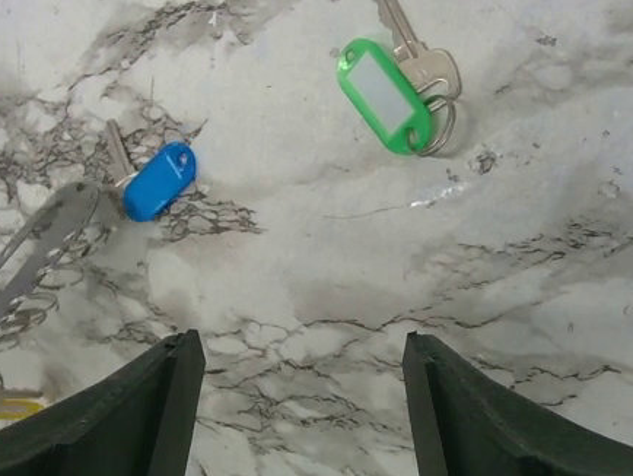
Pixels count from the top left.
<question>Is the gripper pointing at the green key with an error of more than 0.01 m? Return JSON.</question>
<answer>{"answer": true}</answer>
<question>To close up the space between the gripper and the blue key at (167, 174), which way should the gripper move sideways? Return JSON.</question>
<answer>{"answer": "left"}</answer>
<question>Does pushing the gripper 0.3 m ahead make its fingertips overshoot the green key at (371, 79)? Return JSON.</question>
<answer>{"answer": true}</answer>
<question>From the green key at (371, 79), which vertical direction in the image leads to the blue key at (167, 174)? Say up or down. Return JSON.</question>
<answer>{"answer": "down"}</answer>
